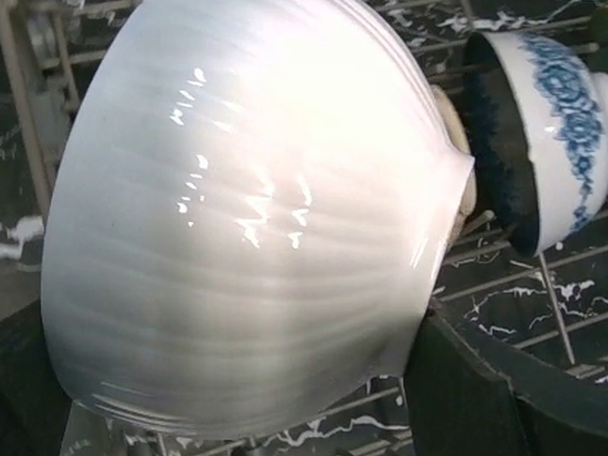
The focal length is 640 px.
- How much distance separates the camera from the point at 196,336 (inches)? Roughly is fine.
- 4 inches
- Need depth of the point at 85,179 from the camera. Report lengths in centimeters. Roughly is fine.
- 11 centimeters
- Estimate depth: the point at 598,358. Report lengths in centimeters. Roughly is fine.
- 43 centimeters
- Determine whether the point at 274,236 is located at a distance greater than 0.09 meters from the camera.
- yes
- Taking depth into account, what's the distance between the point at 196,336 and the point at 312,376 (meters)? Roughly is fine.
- 0.03 meters
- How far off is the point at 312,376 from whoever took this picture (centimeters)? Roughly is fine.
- 12 centimeters
